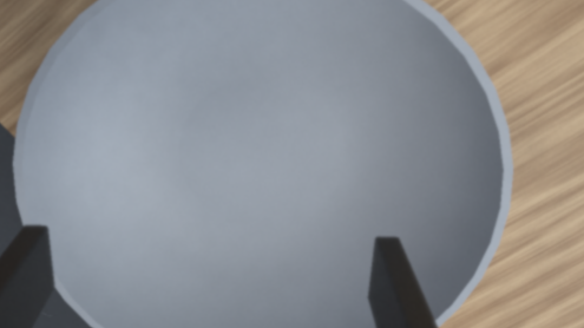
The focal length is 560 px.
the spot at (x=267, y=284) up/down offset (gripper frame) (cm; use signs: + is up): -6
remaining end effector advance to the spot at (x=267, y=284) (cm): 8
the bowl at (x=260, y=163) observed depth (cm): 22
